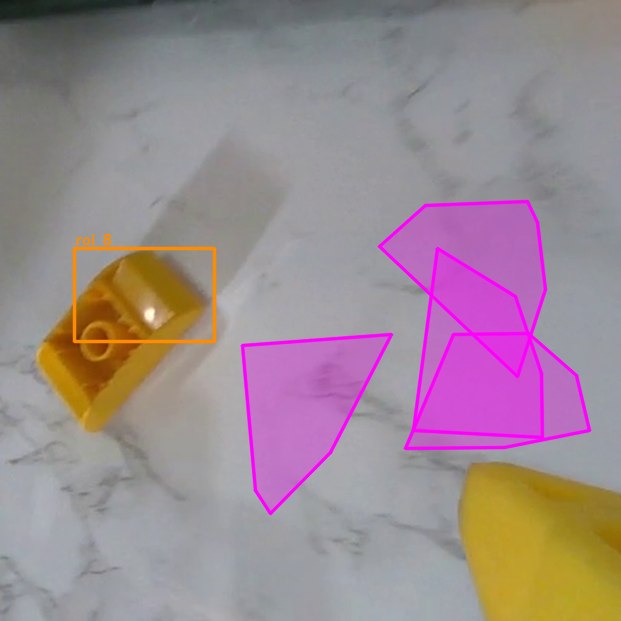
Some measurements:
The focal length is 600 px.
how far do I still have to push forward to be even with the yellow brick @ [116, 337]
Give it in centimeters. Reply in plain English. Measured along the approach axis, the fingertips are short of the yellow brick @ [116, 337] by 10.3 cm.
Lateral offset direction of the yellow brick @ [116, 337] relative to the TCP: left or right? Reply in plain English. From the hand's current position, the yellow brick @ [116, 337] is to the left.
